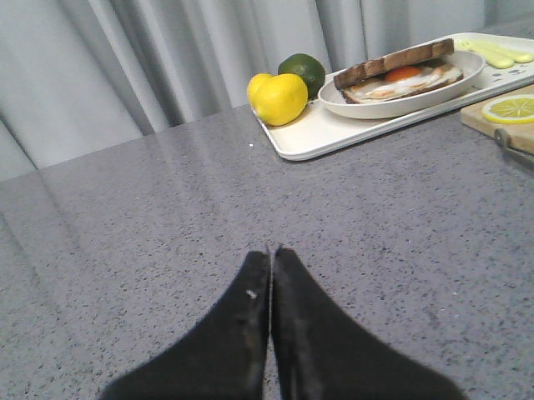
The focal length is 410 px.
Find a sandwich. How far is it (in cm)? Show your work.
Position in the image: (412, 71)
Edge pixels: (341, 92), (447, 61)
Size in the image = √((447 - 341)² + (92 - 61)²) = 110 px
True size ≈ 13.6 cm
Depth = focal length × true size / size in the image = 410 × 13.6 / 110 = 50.7 cm
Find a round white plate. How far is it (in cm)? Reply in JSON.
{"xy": [471, 62], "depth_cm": 50.3}
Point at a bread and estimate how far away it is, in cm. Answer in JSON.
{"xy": [415, 54], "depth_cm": 48.6}
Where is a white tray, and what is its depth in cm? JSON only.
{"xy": [319, 132], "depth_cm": 50.1}
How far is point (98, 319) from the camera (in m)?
0.307
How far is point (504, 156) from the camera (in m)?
0.342
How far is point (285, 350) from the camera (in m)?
0.088
